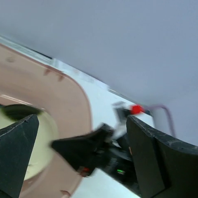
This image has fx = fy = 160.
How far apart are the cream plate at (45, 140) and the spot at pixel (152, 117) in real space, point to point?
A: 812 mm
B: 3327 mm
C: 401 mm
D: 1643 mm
A
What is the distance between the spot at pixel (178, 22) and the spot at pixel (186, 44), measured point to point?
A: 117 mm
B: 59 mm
A
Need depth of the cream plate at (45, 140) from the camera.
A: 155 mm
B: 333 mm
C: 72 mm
B
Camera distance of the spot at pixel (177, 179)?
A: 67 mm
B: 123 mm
A
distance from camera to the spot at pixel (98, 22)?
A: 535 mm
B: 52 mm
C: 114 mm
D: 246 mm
A
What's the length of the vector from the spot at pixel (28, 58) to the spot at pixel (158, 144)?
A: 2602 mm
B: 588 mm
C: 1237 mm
B
